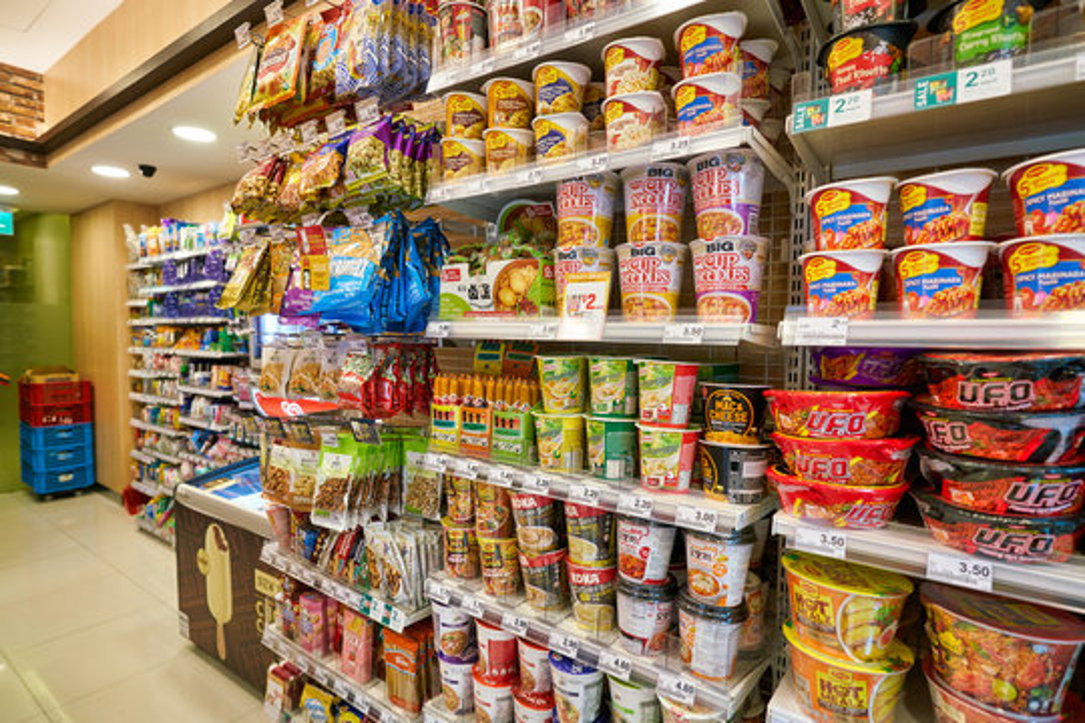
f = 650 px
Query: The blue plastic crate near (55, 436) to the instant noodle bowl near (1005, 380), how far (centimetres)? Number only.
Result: 462.6
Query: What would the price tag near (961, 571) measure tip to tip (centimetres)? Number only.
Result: 7.3
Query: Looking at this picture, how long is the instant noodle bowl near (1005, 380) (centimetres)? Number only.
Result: 16.4
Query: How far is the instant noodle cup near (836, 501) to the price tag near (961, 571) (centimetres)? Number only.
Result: 13.8
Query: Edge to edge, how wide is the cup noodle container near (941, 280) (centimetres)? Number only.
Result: 8.7
